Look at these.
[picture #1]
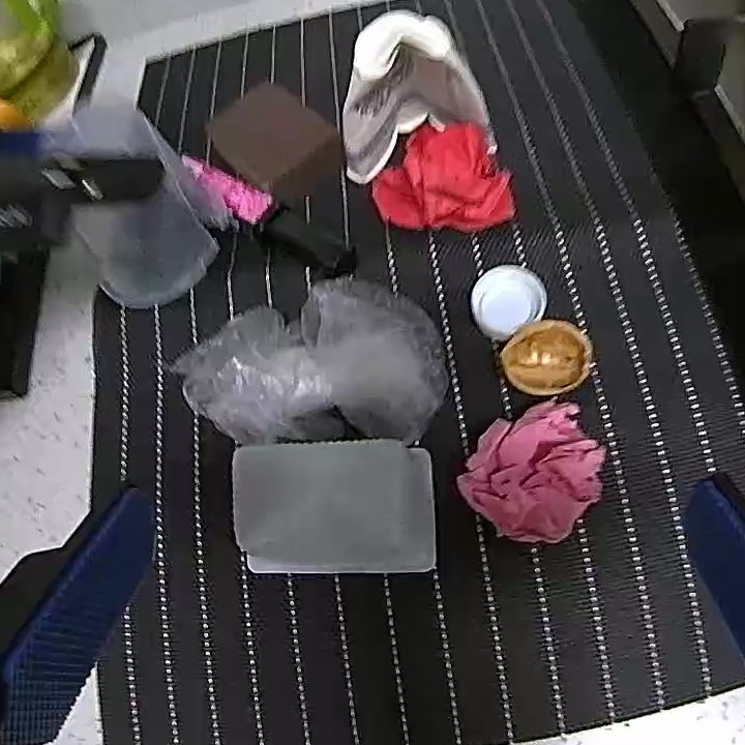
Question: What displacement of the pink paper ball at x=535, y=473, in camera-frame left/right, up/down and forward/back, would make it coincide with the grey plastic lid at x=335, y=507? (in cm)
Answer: 7.3 left; 1.2 down; 0.2 back

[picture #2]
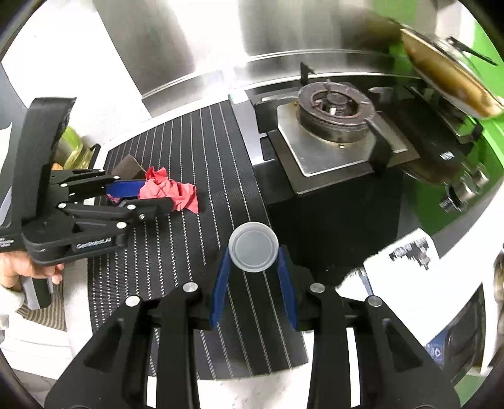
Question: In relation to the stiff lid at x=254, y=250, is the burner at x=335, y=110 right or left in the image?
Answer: right

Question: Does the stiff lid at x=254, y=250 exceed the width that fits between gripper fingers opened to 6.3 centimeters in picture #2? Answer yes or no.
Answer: No

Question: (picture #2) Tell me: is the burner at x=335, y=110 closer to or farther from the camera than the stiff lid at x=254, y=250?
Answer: farther

